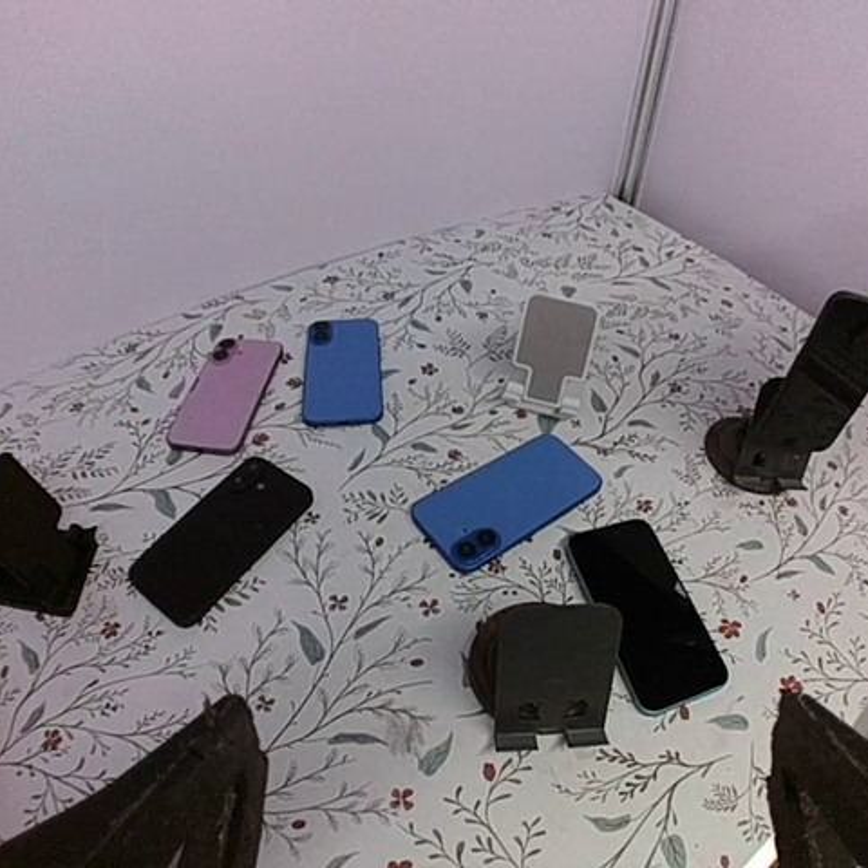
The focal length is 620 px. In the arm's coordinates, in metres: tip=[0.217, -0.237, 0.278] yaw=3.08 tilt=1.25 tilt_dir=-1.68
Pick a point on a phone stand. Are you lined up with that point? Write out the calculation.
Phone stand: at (18, 561)
Where the gripper would land, going straight down: below the image
Gap right in the image ≈ -0.296 m
Gap up in the image ≈ 0.128 m
Image right, in the arm's axes = (cos(yaw), sin(yaw)) = (cos(3.08), sin(3.08)) = (-0.998, 0.062)
Image up, in the arm's axes = (-sin(yaw), cos(yaw)) = (-0.062, -0.998)
Move = gap right × image right + gap up × image up = -0.296 × (-0.998, 0.062) + 0.128 × (-0.062, -0.998) = (0.287, -0.146) m
New position = tip + move = (0.217, -0.237) + (0.287, -0.146) = (0.504, -0.383) m
Length of the move = √(0.287² + (-0.146)²) = 0.322 m
Lined up (within 0.02 m)? 0.322 ≥ 0.02, so no
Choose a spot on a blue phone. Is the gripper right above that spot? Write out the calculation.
Blue phone: at (489, 510)
Where the gripper would land, going straight down: below the image
Gap right in the image ≈ 0.019 m
Gap up in the image ≈ 0.256 m
Image right, in the arm's axes = (cos(yaw), sin(yaw)) = (cos(3.08), sin(3.08)) = (-0.998, 0.062)
Image up, in the arm's axes = (-sin(yaw), cos(yaw)) = (-0.062, -0.998)
Move = gap right × image right + gap up × image up = 0.019 × (-0.998, 0.062) + 0.256 × (-0.062, -0.998) = (-0.035, -0.254) m
New position = tip + move = (0.217, -0.237) + (-0.035, -0.254) = (0.182, -0.491) m
Length of the move = √((-0.035)² + (-0.254)²) = 0.256 m
Lined up (within 0.02 m)? 0.256 ≥ 0.02, so no
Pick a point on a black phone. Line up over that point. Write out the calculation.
Black phone: at (669, 659)
Where the gripper would land, going straight down: below the image
Gap right in the image ≈ 0.143 m
Gap up in the image ≈ 0.137 m
Image right, in the arm's axes = (cos(yaw), sin(yaw)) = (cos(3.08), sin(3.08)) = (-0.998, 0.062)
Image up, in the arm's axes = (-sin(yaw), cos(yaw)) = (-0.062, -0.998)
Move = gap right × image right + gap up × image up = 0.143 × (-0.998, 0.062) + 0.137 × (-0.062, -0.998) = (-0.151, -0.128) m
New position = tip + move = (0.217, -0.237) + (-0.151, -0.128) = (0.066, -0.365) m
Length of the move = √((-0.151)² + (-0.128)²) = 0.198 m
Lined up to begin with (within 0.02 m)? 0.198 ≥ 0.02, so no
